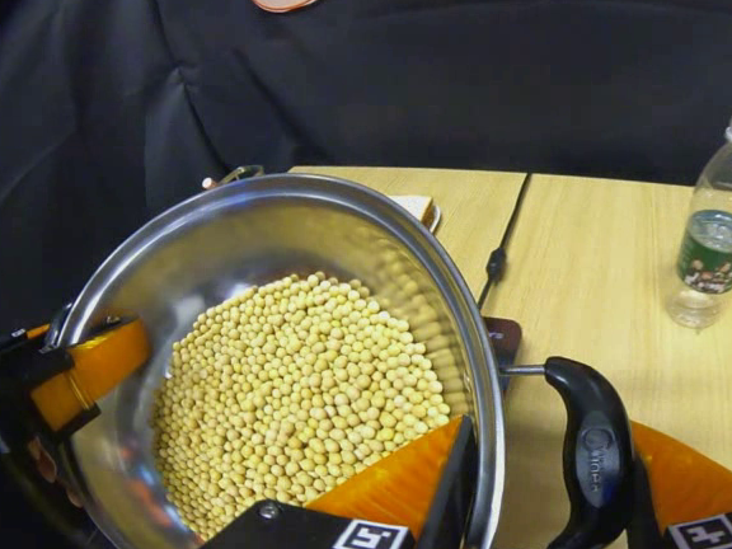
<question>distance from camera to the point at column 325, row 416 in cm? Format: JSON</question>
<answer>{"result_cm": 19.5}</answer>
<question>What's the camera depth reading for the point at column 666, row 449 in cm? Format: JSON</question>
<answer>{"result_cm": 8.6}</answer>
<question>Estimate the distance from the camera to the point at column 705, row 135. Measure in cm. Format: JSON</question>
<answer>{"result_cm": 40.0}</answer>
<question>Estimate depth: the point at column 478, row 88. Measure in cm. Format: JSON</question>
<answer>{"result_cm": 54.6}</answer>
